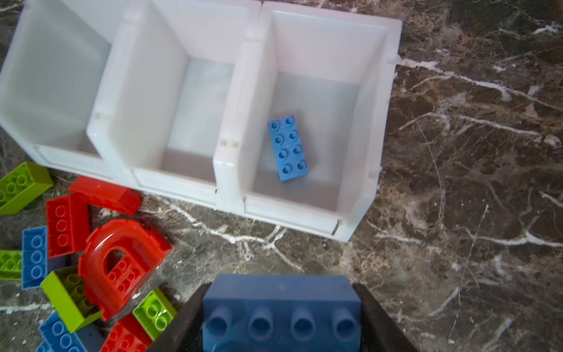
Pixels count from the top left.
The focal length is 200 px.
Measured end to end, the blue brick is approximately 64 mm.
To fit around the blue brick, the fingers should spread 30 mm.
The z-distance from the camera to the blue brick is 214 mm.
